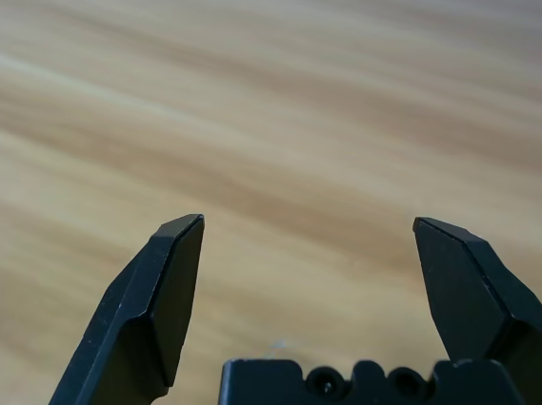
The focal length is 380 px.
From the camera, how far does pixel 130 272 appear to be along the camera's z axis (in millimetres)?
89

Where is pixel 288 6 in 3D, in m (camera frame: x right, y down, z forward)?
(0.027, -0.306, 0.589)

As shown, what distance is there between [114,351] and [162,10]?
0.578 m

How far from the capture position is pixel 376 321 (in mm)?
216

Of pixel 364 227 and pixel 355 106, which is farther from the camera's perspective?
pixel 355 106

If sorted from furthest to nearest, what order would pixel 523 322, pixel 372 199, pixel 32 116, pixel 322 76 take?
pixel 322 76
pixel 32 116
pixel 372 199
pixel 523 322

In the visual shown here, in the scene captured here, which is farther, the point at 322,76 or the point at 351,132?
the point at 322,76

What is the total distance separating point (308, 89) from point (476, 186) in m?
0.199

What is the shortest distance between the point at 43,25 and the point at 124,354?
1.831 feet

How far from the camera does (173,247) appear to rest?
9.8 cm

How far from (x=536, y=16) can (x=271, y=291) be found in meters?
0.693

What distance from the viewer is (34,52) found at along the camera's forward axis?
1.445 ft

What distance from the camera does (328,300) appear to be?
0.225 m

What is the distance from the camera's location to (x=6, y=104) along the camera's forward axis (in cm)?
36.3

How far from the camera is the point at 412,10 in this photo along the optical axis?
0.605 meters

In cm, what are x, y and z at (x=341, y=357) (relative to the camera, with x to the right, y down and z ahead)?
(3.8, 8.4, 20.0)

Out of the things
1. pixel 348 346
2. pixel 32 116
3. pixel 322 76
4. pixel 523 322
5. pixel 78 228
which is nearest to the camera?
pixel 523 322

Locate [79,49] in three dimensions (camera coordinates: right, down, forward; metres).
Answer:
(-0.228, -0.182, 0.453)

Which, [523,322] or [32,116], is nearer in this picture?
[523,322]

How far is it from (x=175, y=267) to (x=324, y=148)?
25.8cm

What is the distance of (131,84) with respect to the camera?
403 millimetres

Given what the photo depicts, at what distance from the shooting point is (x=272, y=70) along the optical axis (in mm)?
438

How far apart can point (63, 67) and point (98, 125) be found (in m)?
0.135
